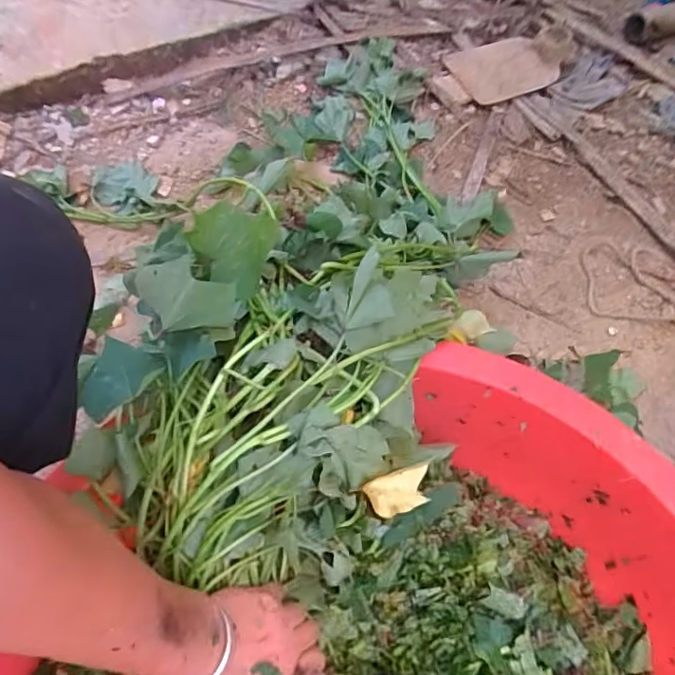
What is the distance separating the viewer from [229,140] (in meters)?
0.951

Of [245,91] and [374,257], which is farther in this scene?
[245,91]

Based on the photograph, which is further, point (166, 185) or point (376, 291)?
point (166, 185)

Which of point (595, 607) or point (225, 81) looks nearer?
point (595, 607)

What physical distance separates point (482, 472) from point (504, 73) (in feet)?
2.443

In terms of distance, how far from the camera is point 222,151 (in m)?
0.941

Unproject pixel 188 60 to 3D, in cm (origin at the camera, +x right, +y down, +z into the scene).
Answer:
(-27.8, -51.6, 98.6)

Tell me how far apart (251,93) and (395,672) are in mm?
947

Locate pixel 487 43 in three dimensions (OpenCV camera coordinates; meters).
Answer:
(0.286, -0.561, 1.009)

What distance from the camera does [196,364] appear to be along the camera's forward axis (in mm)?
468

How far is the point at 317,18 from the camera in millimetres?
1034

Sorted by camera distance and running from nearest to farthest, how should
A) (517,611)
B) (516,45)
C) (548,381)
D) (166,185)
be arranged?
1. (517,611)
2. (548,381)
3. (166,185)
4. (516,45)

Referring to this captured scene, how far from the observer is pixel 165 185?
2.928 feet

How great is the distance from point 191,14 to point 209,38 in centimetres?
6.9

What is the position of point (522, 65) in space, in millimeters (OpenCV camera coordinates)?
(345, -505, 985)

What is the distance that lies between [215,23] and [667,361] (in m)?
0.993

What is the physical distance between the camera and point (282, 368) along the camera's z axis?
0.443m

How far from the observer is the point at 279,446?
1.466ft

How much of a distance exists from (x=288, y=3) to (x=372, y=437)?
0.904m

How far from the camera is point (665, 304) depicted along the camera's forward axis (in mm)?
765

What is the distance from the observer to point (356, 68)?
0.971 metres

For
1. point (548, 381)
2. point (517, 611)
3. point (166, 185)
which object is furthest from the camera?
point (166, 185)

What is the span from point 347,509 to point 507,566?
0.533ft
